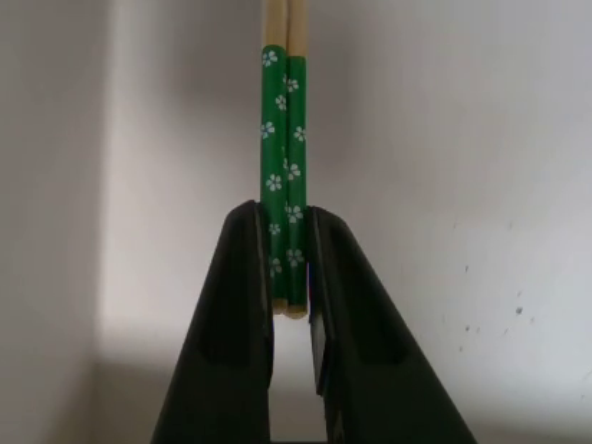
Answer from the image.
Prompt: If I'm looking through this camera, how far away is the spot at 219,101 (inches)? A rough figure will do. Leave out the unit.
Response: 9

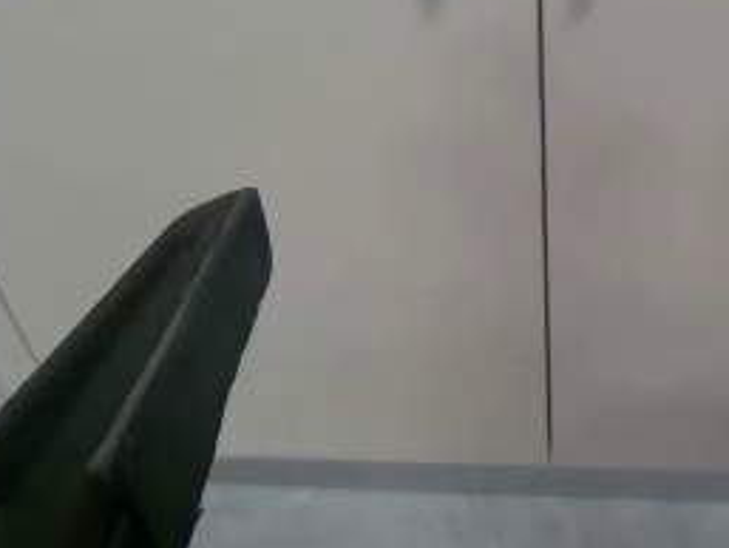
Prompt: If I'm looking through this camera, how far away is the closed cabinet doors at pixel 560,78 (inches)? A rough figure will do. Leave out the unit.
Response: 21

